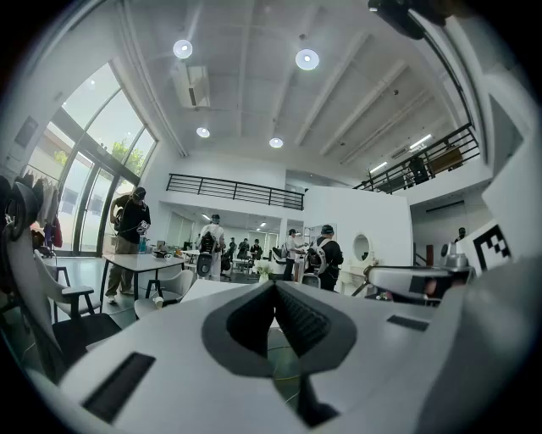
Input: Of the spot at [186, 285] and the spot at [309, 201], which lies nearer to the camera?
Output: The spot at [186, 285].
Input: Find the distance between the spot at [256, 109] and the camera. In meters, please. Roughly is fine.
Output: 4.1 metres.
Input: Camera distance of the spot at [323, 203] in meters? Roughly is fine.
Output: 4.0 metres.
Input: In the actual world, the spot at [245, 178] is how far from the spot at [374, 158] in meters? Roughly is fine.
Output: 6.9 metres.
